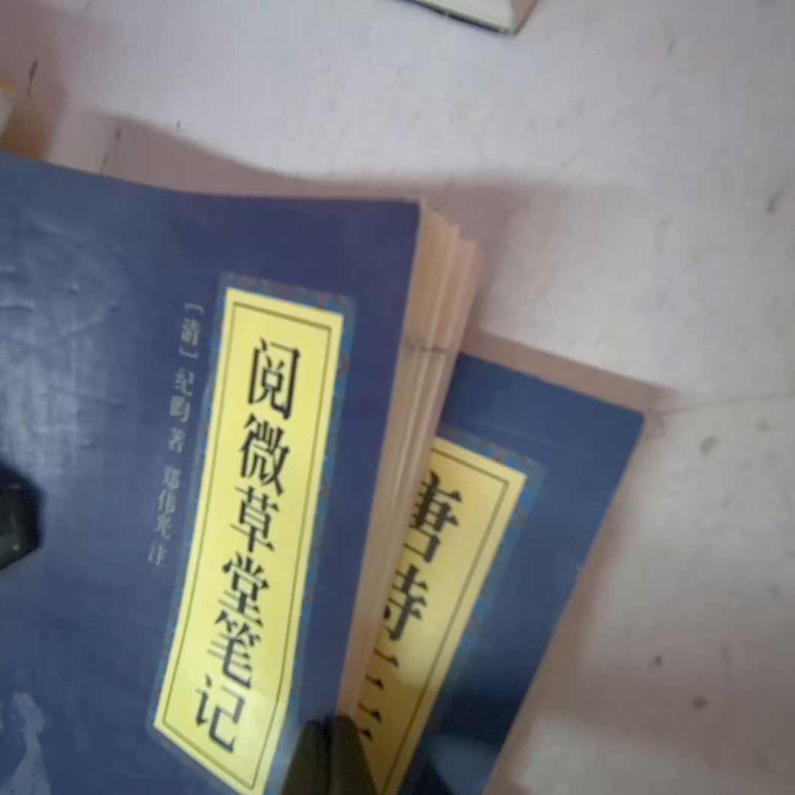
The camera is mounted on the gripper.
Input: wondering how long the yellow label at column 232, row 657 is
(Unit: meters)
Output: 0.093 m
